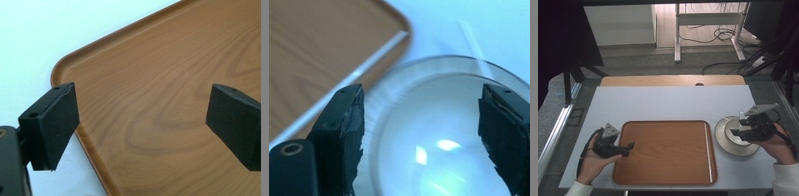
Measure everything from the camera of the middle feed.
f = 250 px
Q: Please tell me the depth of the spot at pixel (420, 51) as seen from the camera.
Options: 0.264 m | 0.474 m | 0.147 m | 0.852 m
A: 0.264 m
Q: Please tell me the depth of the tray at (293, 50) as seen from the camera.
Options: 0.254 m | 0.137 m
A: 0.254 m
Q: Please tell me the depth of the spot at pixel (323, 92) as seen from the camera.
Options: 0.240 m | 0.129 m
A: 0.240 m
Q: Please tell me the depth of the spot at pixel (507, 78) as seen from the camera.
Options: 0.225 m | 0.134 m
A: 0.225 m
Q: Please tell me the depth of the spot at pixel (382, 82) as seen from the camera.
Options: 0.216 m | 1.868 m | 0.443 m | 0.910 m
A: 0.216 m
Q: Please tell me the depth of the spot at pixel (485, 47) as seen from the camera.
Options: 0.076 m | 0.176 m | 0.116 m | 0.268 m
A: 0.268 m
